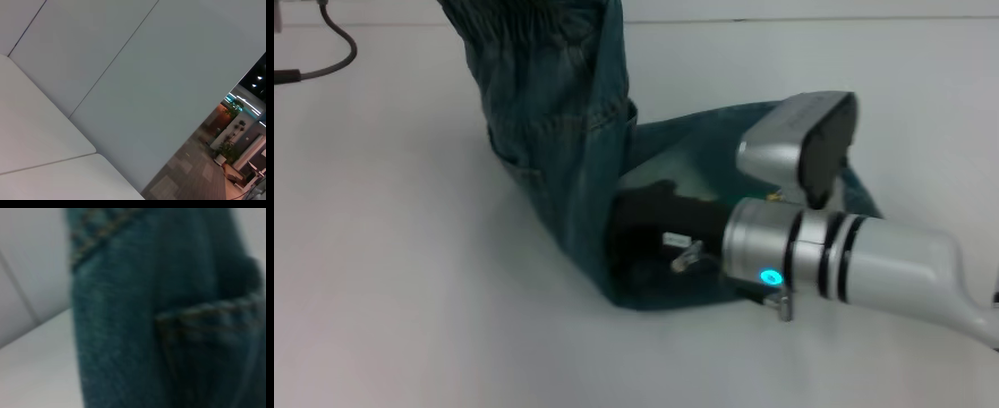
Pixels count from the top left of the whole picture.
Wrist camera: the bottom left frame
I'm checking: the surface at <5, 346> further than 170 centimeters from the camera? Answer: no
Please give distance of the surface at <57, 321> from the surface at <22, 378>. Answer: approximately 20.1 centimeters
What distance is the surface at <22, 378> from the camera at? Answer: approximately 51.8 centimeters
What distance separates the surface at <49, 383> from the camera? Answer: approximately 47.2 centimeters
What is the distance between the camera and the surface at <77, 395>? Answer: approximately 41.8 centimeters
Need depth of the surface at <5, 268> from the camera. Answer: approximately 64.0 centimeters
